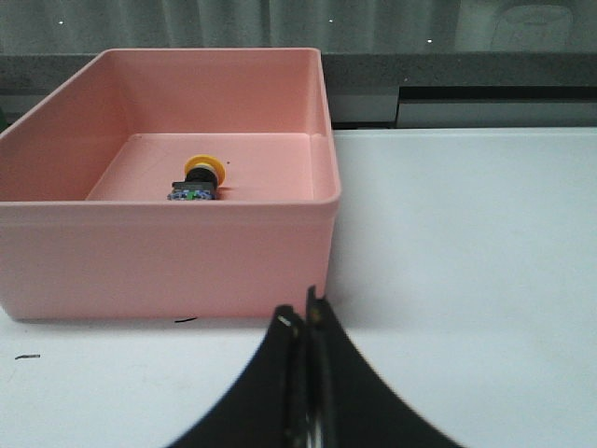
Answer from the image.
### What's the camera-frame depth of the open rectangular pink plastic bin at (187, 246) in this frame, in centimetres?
28 cm

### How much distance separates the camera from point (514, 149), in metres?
0.53 m

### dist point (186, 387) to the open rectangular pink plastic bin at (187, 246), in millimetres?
84 mm

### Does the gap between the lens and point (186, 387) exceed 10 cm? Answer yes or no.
Yes

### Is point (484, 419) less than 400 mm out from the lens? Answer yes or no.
Yes

